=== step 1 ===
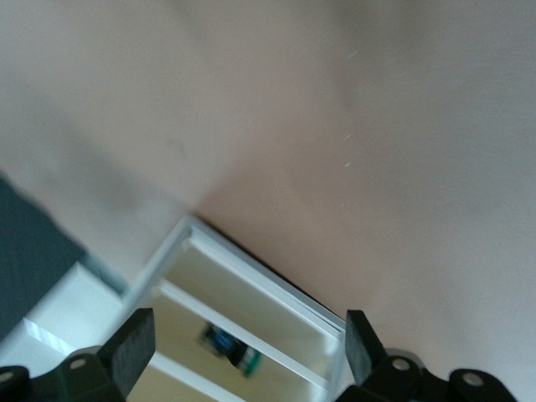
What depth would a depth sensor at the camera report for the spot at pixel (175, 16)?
roughly 22.0cm

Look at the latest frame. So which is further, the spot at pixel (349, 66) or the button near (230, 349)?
the button near (230, 349)

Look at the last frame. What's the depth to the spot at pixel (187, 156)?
roughly 32.9cm

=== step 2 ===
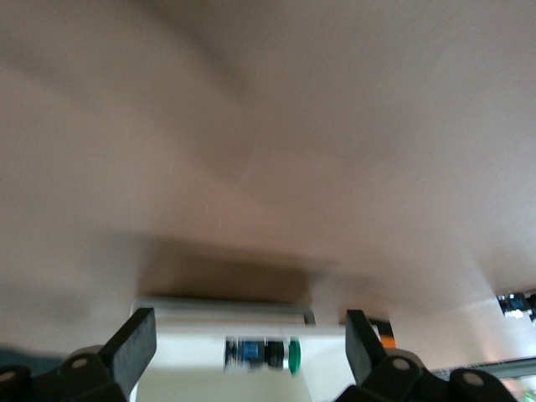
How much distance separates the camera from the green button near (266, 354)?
roughly 50.1cm

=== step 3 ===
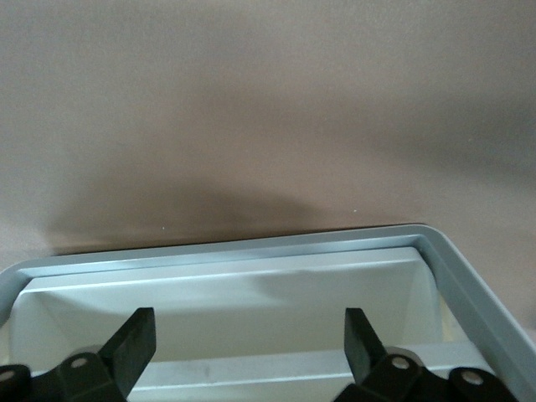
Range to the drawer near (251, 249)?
roughly 20.1cm

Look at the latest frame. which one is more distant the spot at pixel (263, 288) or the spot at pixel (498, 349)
the spot at pixel (263, 288)

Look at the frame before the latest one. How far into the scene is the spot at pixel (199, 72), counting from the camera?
roughly 18.4cm

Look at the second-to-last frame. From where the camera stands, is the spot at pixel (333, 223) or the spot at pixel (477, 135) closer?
the spot at pixel (477, 135)

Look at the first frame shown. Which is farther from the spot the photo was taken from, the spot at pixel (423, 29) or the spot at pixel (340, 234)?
the spot at pixel (340, 234)

